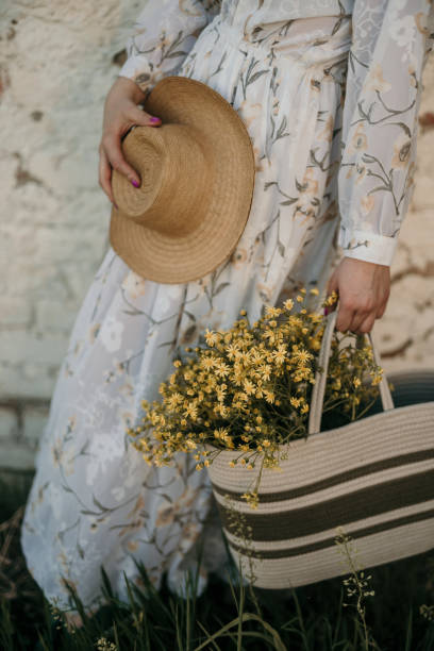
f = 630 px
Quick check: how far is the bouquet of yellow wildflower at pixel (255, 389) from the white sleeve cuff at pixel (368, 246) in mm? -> The distance of the bouquet of yellow wildflower at pixel (255, 389) from the white sleeve cuff at pixel (368, 246) is about 247mm.
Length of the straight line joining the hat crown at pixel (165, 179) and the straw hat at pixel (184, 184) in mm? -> In the real scene, the hat crown at pixel (165, 179) and the straw hat at pixel (184, 184) are separated by 35mm, point to point.
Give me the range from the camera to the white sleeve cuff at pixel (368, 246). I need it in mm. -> The range from the camera to the white sleeve cuff at pixel (368, 246) is 853mm.
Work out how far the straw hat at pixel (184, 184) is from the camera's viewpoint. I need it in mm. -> The estimated depth of the straw hat at pixel (184, 184) from the camera is 924mm.
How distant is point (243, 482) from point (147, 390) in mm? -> As the crow flies, point (147, 390) to point (243, 482) is 252mm.
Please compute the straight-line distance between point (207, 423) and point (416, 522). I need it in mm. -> The distance of point (207, 423) from point (416, 522) is about 338mm.
